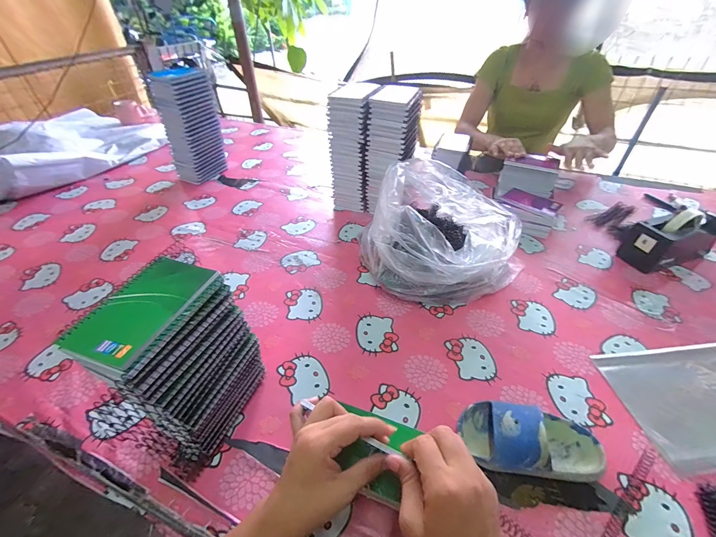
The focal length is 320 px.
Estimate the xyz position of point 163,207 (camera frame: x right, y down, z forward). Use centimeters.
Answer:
(-54.4, -17.1, 88.3)

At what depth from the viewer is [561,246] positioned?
760 millimetres

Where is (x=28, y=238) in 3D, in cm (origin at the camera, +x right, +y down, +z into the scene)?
(-81.2, -7.4, 77.9)

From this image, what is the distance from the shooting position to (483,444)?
417 mm

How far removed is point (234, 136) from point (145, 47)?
865 millimetres

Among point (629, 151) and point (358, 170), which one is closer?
point (358, 170)

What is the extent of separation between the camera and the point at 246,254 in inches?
28.80

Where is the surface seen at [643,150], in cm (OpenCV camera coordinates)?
(134.0, -55.2, 148.1)

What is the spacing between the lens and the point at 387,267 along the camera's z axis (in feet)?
1.954

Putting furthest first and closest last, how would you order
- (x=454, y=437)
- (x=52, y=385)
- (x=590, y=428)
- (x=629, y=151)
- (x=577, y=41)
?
(x=629, y=151) → (x=577, y=41) → (x=52, y=385) → (x=590, y=428) → (x=454, y=437)

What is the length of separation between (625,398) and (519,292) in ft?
0.759

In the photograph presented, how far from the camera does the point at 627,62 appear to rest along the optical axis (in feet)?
4.229

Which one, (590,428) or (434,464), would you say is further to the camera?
(590,428)

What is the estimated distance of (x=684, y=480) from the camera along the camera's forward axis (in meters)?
0.397

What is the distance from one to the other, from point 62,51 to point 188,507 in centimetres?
229.5

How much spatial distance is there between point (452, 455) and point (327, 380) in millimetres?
276

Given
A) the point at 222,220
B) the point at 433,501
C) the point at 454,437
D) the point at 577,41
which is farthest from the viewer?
the point at 577,41

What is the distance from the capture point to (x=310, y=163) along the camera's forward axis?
111.5 cm

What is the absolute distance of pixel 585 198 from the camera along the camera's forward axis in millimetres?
924

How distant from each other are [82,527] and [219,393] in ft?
4.420

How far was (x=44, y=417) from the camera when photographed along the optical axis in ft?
1.496

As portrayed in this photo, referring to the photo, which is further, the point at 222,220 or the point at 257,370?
the point at 222,220

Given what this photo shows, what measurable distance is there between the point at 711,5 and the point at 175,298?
1996 mm
